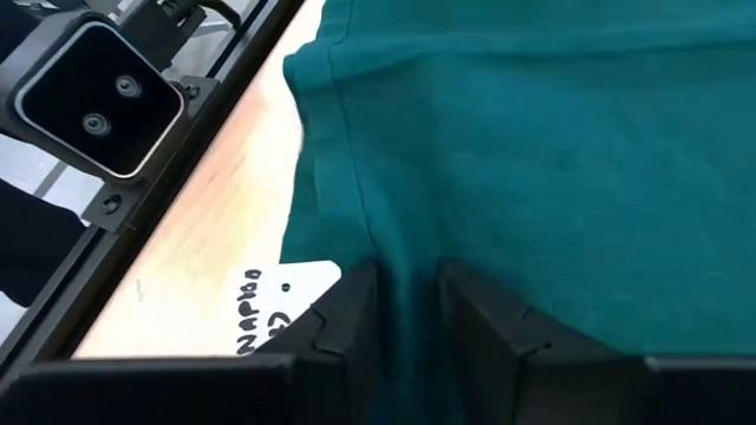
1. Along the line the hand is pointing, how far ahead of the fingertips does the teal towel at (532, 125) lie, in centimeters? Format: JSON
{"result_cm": 1.8}
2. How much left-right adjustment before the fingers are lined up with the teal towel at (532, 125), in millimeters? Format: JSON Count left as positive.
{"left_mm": -35}
